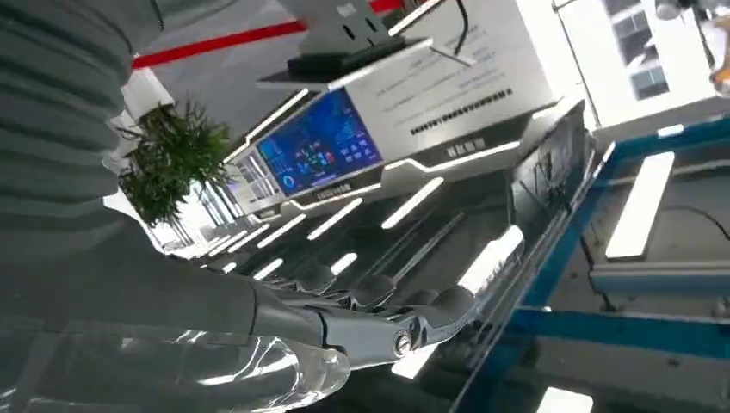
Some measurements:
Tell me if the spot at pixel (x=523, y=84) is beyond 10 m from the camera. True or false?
false

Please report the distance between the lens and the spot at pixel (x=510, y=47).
Depth: 4.82 m.

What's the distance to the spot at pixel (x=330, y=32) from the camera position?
I'd say 1.03 m.

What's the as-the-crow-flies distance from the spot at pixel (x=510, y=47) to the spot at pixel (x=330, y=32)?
approx 4.57 m

